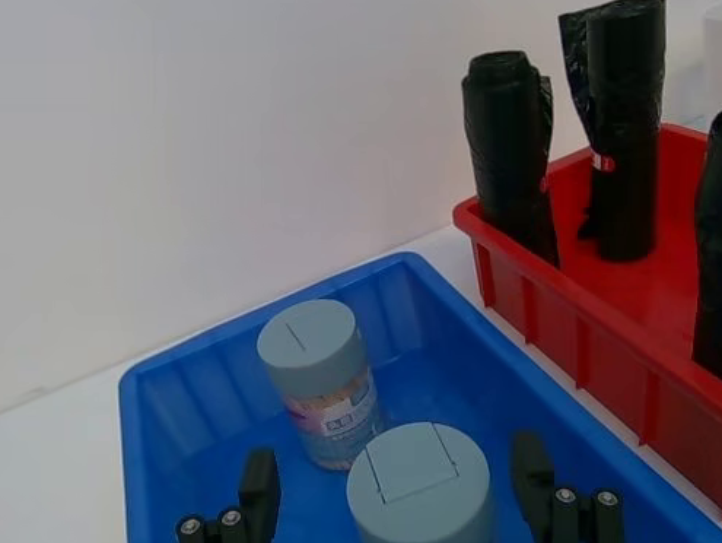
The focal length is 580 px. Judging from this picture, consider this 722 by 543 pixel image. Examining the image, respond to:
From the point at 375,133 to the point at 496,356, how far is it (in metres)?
0.221

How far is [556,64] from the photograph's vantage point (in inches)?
17.79

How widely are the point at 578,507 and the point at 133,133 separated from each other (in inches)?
12.68

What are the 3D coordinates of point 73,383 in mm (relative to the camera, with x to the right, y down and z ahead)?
(-206, 80, 413)

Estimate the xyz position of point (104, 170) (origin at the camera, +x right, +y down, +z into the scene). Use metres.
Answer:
(-0.160, -0.063, 0.360)

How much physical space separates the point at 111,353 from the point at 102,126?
6.43 inches

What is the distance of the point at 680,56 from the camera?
1.623 ft

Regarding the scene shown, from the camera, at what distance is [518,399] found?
0.811 ft

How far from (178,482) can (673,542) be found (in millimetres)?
214

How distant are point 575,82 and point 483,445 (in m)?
0.231

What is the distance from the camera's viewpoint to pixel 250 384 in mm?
323

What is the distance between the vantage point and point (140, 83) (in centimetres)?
34.6

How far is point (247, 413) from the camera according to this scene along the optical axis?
33.0cm

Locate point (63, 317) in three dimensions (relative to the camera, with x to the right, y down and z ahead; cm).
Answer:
(-20.1, 3.1, 39.0)

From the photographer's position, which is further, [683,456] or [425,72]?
[425,72]

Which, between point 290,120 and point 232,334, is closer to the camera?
point 232,334

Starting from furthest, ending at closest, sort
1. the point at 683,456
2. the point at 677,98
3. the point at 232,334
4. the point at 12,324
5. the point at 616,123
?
the point at 677,98, the point at 12,324, the point at 616,123, the point at 232,334, the point at 683,456

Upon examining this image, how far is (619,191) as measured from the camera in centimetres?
36.0

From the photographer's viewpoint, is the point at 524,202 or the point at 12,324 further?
the point at 12,324

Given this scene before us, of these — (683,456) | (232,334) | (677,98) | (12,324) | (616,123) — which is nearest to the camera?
(683,456)

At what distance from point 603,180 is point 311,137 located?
0.644ft

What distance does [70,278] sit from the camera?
1.247 feet

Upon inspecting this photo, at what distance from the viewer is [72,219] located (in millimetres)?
364
